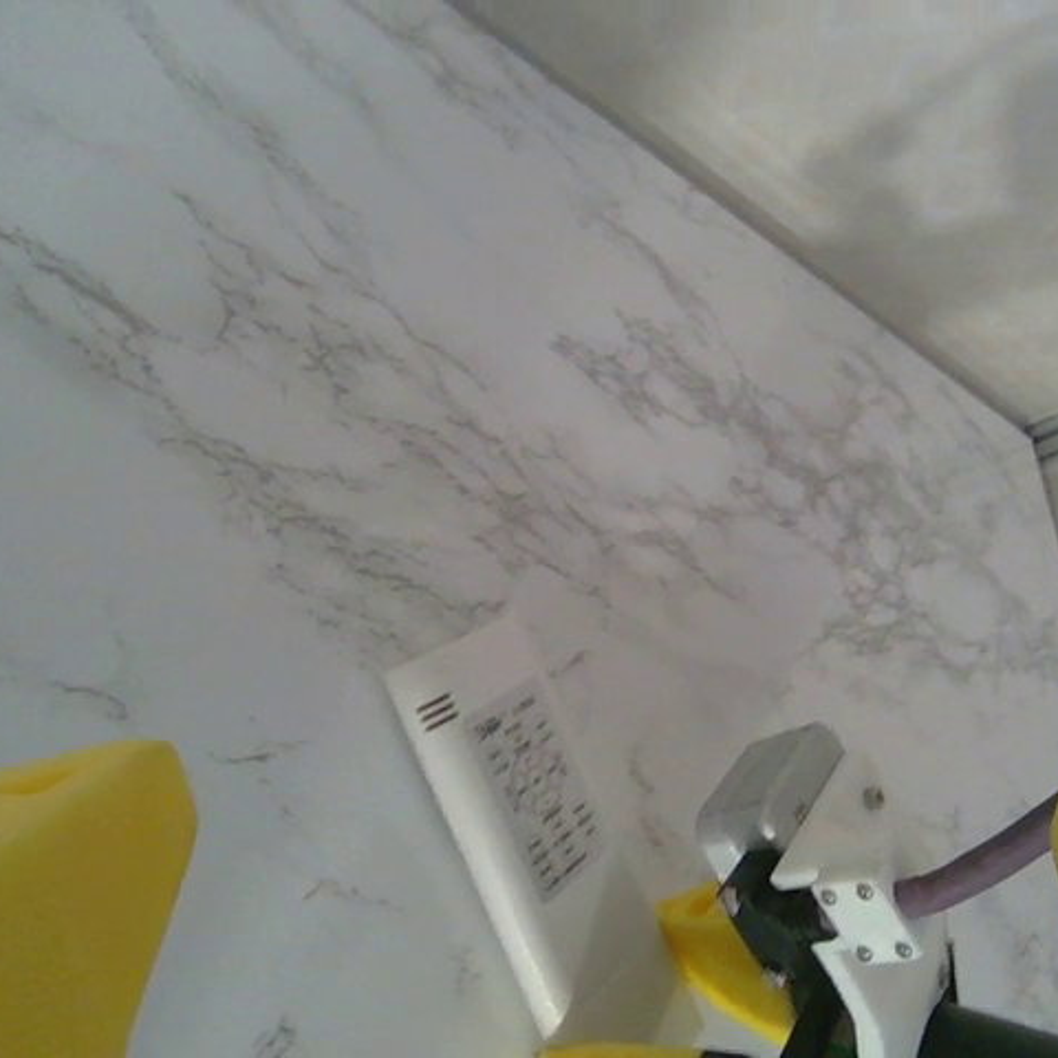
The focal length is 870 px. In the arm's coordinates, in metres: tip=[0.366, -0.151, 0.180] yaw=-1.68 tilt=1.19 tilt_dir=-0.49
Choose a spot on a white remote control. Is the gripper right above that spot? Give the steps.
White remote control: pixel (571, 915)
Going straight down, the gripper lands at: (142, 900)
Gap right in the image ≈ 0.125 m
Gap up in the image ≈ 0.006 m
Image right, in the arm's axes = (cos(yaw), sin(yaw)) = (cos(-1.68), sin(-1.68)) = (-0.109, -0.994)
Image up, in the arm's axes = (-sin(yaw), cos(yaw)) = (0.994, -0.109)
Move = gap right × image right + gap up × image up = 0.125 × (-0.109, -0.994) + 0.006 × (0.994, -0.109) = (-0.008, -0.125) m
New position = tip + move = (0.366, -0.151) + (-0.008, -0.125) = (0.358, -0.276) m
Distance to move = √((-0.008)² + (-0.125)²) = 0.125 m
Lined up (within 0.02 m)? 0.125 ≥ 0.02, so no
